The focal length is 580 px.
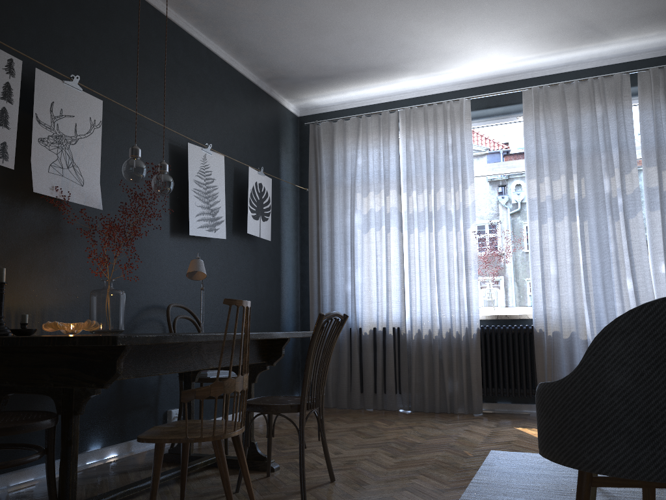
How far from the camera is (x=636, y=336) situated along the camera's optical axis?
1426mm

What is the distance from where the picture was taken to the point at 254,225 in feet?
15.9

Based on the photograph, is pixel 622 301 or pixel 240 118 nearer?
pixel 622 301

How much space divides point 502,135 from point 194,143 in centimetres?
287

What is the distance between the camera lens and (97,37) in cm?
345

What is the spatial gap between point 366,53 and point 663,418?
401 cm

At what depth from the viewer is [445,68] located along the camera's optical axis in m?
5.09

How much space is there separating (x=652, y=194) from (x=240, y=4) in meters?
3.45

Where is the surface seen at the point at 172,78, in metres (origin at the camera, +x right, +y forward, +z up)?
(-1.14, 4.11, 1.29)

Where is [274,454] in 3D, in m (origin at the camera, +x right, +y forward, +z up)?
(-0.35, 3.42, -1.16)

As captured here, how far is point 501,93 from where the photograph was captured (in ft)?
16.7

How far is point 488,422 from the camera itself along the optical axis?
4.45m

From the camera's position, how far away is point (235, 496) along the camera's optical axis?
257 cm

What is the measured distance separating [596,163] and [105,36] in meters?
3.76

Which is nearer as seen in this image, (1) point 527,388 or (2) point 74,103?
(2) point 74,103

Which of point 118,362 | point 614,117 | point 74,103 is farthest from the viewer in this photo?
point 614,117

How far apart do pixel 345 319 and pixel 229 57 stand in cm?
292

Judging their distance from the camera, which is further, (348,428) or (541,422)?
(348,428)

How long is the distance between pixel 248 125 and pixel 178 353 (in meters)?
3.09

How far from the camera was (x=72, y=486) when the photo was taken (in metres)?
1.98

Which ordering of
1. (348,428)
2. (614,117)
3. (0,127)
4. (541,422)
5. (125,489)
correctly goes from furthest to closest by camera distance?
1. (614,117)
2. (348,428)
3. (0,127)
4. (125,489)
5. (541,422)

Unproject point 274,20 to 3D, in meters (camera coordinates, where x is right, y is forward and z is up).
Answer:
(-0.43, 4.26, 1.76)

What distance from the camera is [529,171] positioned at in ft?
16.2
